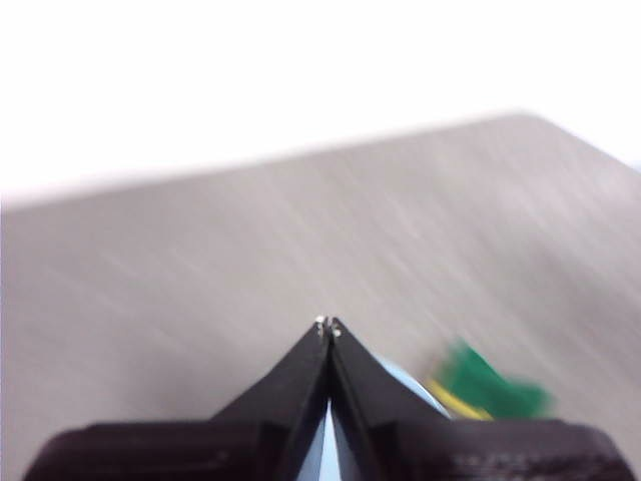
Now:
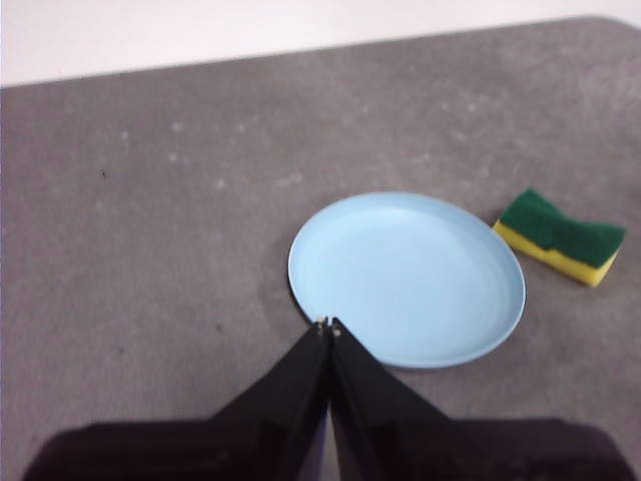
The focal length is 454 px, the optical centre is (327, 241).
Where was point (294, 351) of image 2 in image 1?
on the gripper
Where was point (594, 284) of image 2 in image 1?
hidden
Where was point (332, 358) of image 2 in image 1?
on the gripper
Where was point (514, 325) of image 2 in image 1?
out of view
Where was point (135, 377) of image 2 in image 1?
out of view
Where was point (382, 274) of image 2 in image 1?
hidden
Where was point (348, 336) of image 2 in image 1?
on the gripper
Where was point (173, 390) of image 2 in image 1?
out of view
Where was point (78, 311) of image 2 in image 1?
out of view
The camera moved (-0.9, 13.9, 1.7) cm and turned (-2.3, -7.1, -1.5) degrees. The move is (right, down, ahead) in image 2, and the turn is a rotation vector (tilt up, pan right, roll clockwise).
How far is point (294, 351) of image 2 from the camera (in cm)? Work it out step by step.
Match in image 1: it moves with the camera, so can't triangulate
Estimated depth: about 10.7 cm
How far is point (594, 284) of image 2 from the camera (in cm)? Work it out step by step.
Match in image 1: hidden, so can't triangulate
Estimated depth: about 41.6 cm
